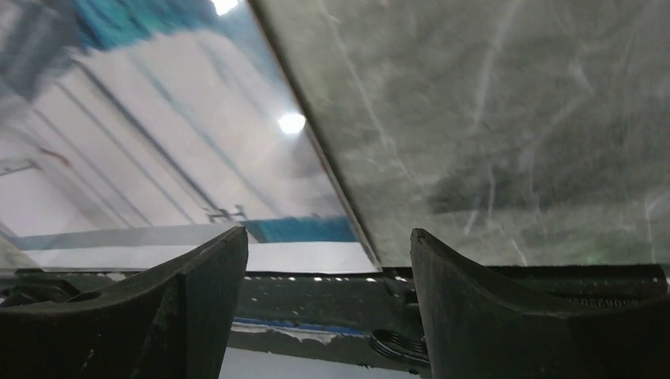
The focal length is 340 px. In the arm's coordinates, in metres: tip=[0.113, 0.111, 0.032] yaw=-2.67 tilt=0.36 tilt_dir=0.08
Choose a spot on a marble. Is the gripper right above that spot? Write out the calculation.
Marble: pixel (487, 103)
Spot straight below the gripper: (346, 194)
Offset right in the picture ≈ 0.050 m
Offset up in the picture ≈ 0.056 m
Picture right, in the arm's axes = (cos(yaw), sin(yaw)) = (cos(-2.67), sin(-2.67)) = (-0.891, -0.454)
Picture up, in the arm's axes = (-sin(yaw), cos(yaw)) = (0.454, -0.891)
Move = offset right × picture right + offset up × picture up = 0.050 × (-0.891, -0.454) + 0.056 × (0.454, -0.891) = (-0.019, -0.073) m
Goal = tip + move = (0.113, 0.111) + (-0.019, -0.073) = (0.094, 0.038) m
Distance to move = √((-0.019)² + (-0.073)²) = 0.075 m
Lined up (within 0.02 m)? 0.075 ≥ 0.02, so no
